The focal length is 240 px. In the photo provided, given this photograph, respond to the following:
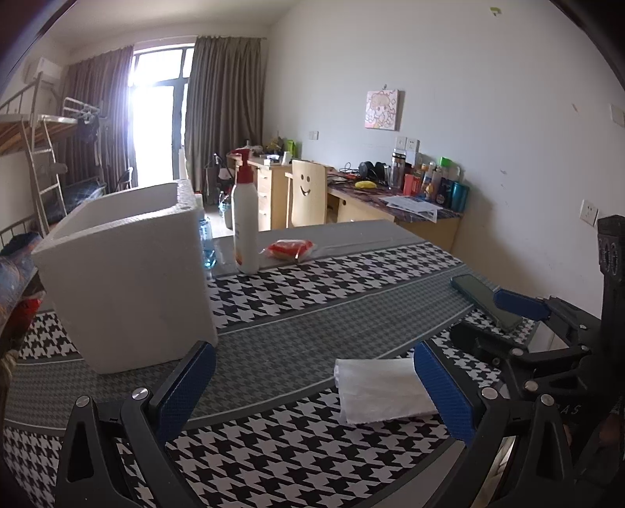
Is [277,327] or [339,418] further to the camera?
[277,327]

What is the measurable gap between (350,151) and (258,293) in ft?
5.552

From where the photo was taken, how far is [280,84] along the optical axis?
2.573 metres

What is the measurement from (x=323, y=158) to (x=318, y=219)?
113.1cm

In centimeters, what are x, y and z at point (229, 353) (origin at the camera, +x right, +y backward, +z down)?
(-9.2, -23.8, 10.8)

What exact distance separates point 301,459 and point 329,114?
7.352ft

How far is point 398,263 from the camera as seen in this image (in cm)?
46.1

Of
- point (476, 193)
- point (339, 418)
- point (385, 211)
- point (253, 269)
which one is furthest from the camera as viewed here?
point (476, 193)

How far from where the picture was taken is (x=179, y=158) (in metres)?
3.043

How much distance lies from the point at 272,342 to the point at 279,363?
3.2 centimetres

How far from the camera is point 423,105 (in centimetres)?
110.2

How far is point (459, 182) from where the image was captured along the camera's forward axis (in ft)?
3.434

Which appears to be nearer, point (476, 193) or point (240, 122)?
point (476, 193)

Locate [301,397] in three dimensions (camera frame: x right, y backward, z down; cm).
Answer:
(-1.1, -19.9, 13.5)

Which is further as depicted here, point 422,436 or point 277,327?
point 277,327

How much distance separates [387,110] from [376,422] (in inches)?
65.00

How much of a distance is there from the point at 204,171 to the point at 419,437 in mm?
3651

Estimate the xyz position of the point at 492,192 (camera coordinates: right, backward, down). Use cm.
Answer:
(85.7, -89.7, -31.6)

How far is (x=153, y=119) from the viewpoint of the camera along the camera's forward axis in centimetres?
256.1

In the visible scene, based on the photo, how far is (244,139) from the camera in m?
3.288

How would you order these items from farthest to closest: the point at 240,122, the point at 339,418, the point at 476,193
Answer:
the point at 240,122 > the point at 476,193 > the point at 339,418

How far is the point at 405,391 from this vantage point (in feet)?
0.611

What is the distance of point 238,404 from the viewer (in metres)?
0.183
